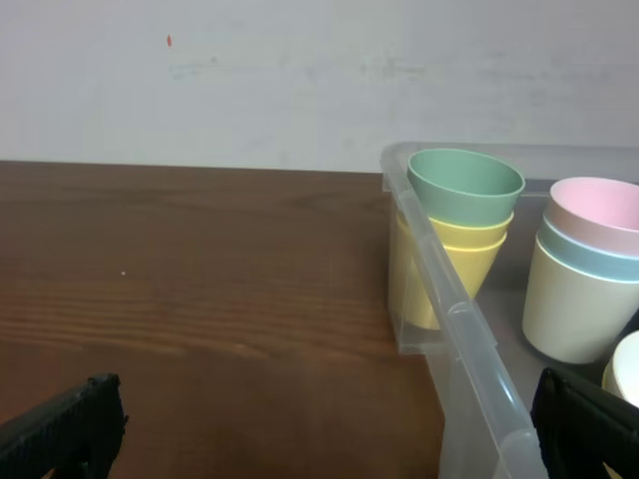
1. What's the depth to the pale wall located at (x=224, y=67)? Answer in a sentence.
Looking through the camera, the pale wall located at (x=224, y=67) is about 54.8 cm away.
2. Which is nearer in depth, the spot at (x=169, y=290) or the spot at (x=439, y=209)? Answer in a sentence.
Comparing the spot at (x=169, y=290) and the spot at (x=439, y=209), the smaller distance from the camera belongs to the spot at (x=439, y=209).
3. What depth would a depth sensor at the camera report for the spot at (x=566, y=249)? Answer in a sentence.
Along the camera's viewing axis, the spot at (x=566, y=249) is 26.1 cm out.
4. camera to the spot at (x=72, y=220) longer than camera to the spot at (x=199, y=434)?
Yes.
